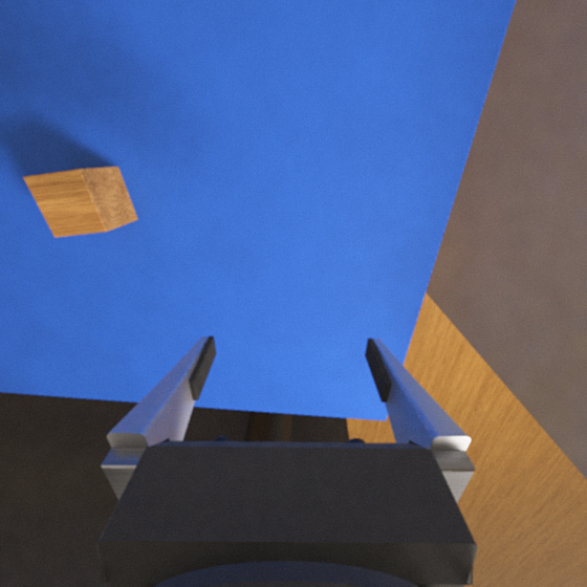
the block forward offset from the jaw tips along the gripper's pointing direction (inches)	3.7
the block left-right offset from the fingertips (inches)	5.9 to the left
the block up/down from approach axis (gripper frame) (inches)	2.2 up
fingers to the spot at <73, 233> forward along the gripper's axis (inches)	3.7
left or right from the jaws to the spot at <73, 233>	left
